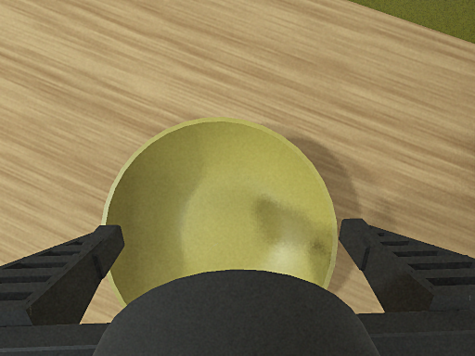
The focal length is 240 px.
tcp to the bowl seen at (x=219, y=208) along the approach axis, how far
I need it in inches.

Around 2.9 inches forward.

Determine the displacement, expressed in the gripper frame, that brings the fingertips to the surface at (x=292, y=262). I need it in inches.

Approximately 1.6 inches right, 2.2 inches down and 1.7 inches forward.

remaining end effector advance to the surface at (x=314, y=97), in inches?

4.2 inches in the pointing direction.

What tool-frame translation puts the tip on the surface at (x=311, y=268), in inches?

2.0 inches right, 2.1 inches down and 1.3 inches forward, relative to the hand.

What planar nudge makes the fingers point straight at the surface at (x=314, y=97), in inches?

Adjust 2.6 inches right and 1.9 inches up.

